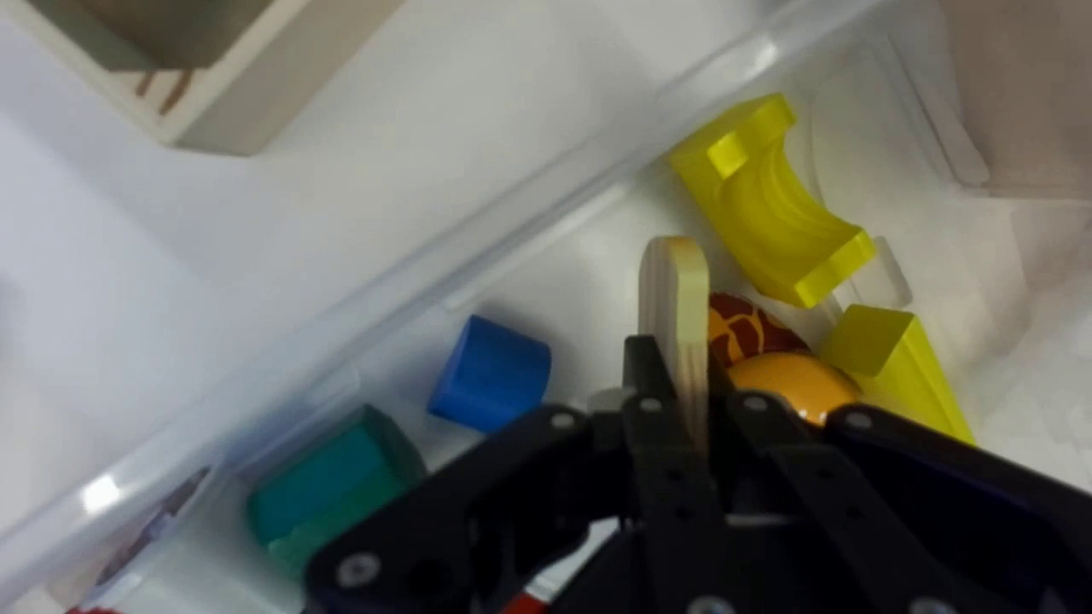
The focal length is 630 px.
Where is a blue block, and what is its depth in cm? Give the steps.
Pixel: (490, 389)
Opposite edges: (474, 428), (514, 331)
Size in pixels = sqrt((514 - 474)^2 + (428 - 331)^2) = 105 px
Real size ≈ 3.2 cm
Distance from the camera = focal length * real size / size in pixels = 630 * 3.2 / 105 = 19.2 cm
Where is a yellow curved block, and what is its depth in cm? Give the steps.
Pixel: (798, 248)
Opposite edges: (719, 118), (832, 289)
Size in pixels = sqrt((832 - 719)^2 + (289 - 118)^2) = 205 px
Real size ≈ 6.3 cm
Distance from the camera = focal length * real size / size in pixels = 630 * 6.3 / 205 = 19.4 cm
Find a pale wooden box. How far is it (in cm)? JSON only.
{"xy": [202, 99], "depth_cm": 12.9}
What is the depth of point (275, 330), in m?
0.20
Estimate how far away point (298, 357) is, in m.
0.20
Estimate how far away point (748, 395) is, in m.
0.13
